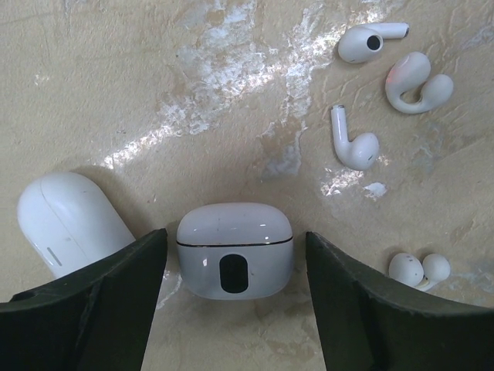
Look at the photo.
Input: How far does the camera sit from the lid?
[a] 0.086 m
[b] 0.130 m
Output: b
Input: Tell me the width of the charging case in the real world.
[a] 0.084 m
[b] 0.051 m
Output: b
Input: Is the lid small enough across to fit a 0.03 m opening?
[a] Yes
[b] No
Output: a
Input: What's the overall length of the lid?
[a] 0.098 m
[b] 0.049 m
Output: b
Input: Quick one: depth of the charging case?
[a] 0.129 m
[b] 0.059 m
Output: a
